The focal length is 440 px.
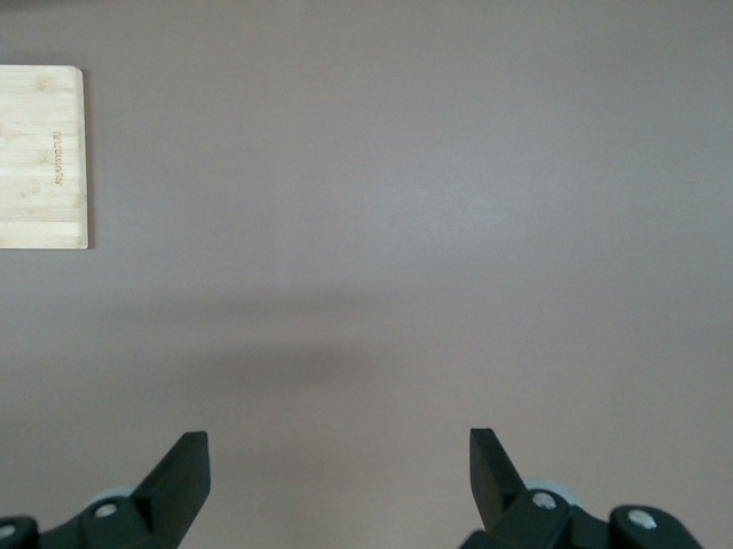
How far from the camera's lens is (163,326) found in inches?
23.96

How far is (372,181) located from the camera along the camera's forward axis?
1.932 feet

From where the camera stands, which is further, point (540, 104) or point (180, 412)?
point (180, 412)

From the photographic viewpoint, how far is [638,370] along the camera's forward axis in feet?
1.971

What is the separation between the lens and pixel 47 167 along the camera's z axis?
58.1cm

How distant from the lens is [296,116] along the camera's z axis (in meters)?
0.584

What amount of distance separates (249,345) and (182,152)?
10.86 inches

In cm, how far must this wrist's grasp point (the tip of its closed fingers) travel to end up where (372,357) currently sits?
44.6

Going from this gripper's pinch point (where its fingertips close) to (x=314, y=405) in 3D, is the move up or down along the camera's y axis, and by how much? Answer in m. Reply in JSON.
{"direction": "down", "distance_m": 0.119}

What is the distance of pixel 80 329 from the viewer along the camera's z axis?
0.611m

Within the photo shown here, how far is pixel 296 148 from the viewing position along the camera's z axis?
23.13 inches

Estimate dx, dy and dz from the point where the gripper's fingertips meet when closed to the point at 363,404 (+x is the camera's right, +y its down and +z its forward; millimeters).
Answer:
(3, 117, 448)

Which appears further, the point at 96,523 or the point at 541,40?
the point at 541,40

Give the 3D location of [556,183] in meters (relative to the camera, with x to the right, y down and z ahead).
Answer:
(0.247, -0.123, 0.585)

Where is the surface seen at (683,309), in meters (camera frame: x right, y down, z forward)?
(0.424, 0.045, 0.594)

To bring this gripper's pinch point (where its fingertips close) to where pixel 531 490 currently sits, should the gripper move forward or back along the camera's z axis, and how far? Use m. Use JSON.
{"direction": "back", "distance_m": 0.053}

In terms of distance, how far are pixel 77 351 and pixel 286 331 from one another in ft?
0.975

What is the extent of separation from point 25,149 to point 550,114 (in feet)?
2.272

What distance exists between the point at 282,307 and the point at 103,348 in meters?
0.259

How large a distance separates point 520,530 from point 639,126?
24.84 inches

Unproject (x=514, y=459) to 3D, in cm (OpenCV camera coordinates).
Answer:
(20.2, 25.5, 61.3)

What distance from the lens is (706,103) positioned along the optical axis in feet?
1.880

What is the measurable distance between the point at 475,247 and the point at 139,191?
1.509 ft

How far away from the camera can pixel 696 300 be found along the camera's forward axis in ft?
1.943
